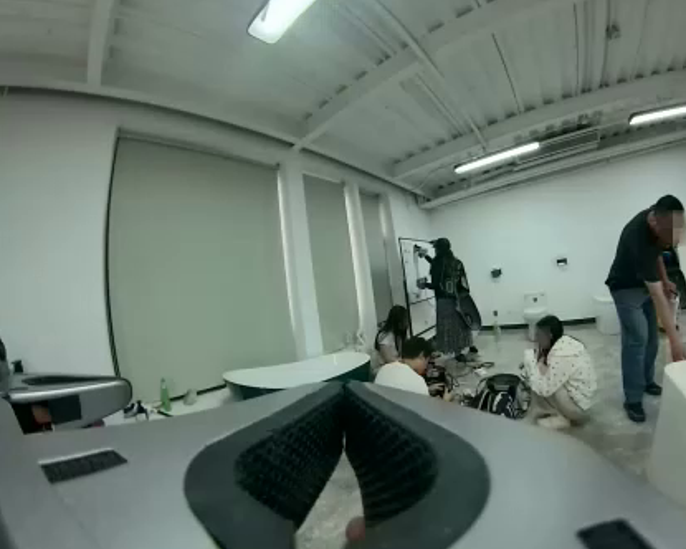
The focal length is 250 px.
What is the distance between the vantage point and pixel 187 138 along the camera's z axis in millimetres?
1794

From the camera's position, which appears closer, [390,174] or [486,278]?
[390,174]

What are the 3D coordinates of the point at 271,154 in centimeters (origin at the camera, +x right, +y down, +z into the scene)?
(-73.7, -123.2, 236.9)

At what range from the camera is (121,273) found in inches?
58.29

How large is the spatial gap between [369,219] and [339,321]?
1.688 m

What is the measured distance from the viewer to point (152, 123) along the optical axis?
1525mm

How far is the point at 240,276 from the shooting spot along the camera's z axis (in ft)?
7.197

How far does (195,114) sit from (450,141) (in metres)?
3.041

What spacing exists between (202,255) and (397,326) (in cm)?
198.5

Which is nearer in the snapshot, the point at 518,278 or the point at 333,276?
the point at 333,276

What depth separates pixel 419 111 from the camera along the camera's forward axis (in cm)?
236.8

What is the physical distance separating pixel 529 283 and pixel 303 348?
387.1 cm

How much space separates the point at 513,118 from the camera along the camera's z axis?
94.39 inches

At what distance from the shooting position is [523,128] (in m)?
2.352

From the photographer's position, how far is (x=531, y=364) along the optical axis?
145.2 cm

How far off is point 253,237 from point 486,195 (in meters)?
4.057

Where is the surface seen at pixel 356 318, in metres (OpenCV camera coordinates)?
(0.171, 0.569, 3.224)

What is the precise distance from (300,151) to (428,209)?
10.479 ft

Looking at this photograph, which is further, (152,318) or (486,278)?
(486,278)

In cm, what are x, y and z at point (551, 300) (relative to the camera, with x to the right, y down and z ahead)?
(349.5, 47.3, 350.7)

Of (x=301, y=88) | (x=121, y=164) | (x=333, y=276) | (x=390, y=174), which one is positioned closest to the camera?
(x=121, y=164)

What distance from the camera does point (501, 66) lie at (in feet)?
5.364

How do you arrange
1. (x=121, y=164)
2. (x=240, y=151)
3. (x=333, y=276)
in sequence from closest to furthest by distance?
(x=121, y=164) → (x=240, y=151) → (x=333, y=276)
